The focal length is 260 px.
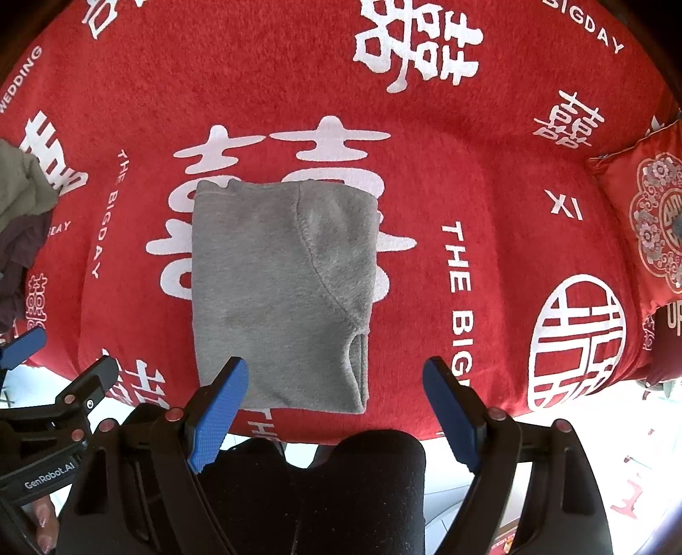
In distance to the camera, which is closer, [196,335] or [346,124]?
[196,335]

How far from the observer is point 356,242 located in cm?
29.8

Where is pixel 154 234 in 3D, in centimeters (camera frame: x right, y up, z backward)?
(-31.7, 9.5, -37.5)

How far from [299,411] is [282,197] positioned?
0.293 metres

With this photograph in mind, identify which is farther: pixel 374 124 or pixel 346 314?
pixel 374 124

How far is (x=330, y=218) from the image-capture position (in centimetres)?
30.7

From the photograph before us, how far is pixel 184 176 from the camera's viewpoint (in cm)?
39.5

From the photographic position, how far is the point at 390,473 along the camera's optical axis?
11.01 inches

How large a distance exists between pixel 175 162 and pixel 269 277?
0.356 m

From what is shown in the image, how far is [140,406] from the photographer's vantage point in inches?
13.63

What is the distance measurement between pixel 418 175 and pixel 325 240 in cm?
20.9

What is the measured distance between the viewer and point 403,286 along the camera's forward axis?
1.134 ft

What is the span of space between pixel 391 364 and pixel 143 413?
0.430m

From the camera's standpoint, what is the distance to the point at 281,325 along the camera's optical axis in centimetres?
29.3

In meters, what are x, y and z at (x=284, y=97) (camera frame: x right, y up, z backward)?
(-0.083, 0.321, -0.349)

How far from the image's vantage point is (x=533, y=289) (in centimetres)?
34.8

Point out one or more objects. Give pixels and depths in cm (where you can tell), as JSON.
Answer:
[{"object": "garment", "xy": [278, 289], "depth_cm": 29.4}, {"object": "red embroidered cushion", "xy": [651, 221]}]
